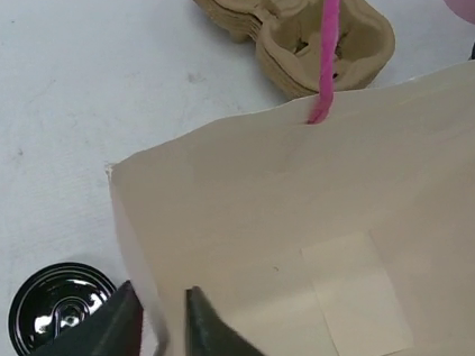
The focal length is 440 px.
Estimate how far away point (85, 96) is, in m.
0.456
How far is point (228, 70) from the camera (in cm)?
46.1
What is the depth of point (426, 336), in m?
0.369
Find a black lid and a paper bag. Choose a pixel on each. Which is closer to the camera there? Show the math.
Black lid: pixel (63, 292), depth ≈ 35.7 cm
Paper bag: pixel (365, 242), depth ≈ 40.1 cm
Comparison: 35.7 < 40.1
Closer to the camera: black lid
